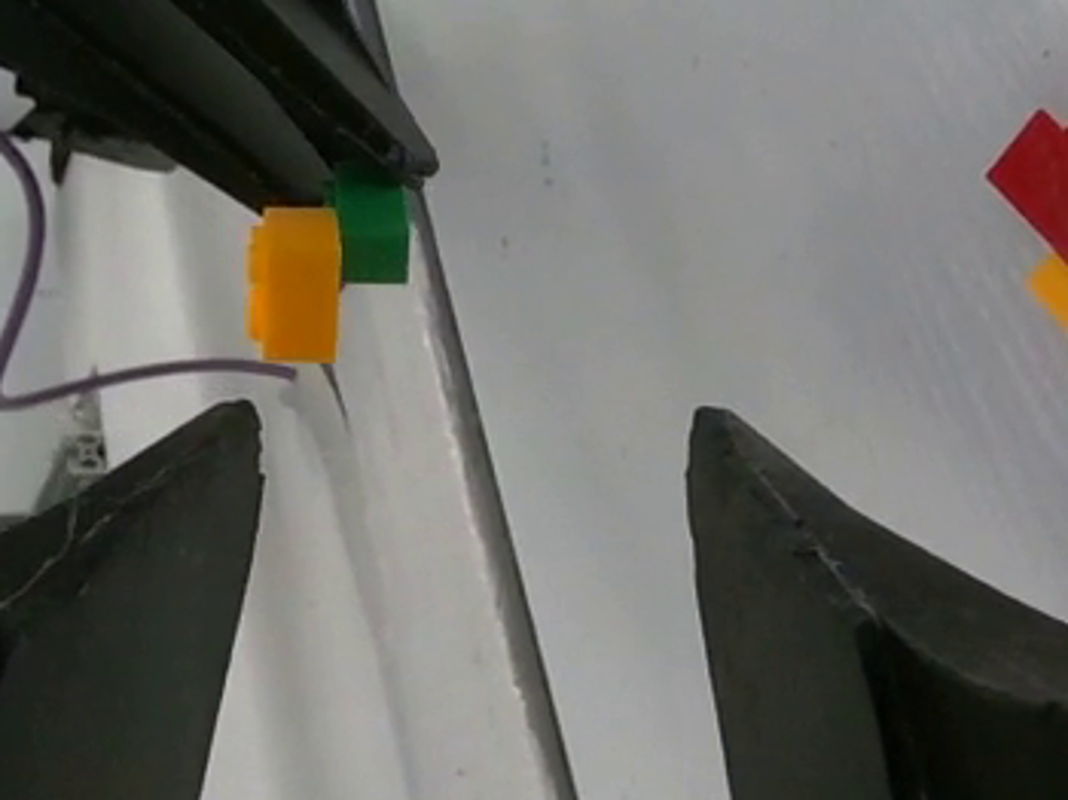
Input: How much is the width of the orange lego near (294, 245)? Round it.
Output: The breadth of the orange lego near (294, 245) is about 1 cm.
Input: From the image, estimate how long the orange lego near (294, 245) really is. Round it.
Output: At its longest, the orange lego near (294, 245) measures roughly 2 cm.
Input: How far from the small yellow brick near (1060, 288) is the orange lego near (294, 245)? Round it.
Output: The real-world distance between the orange lego near (294, 245) and the small yellow brick near (1060, 288) is approximately 17 cm.
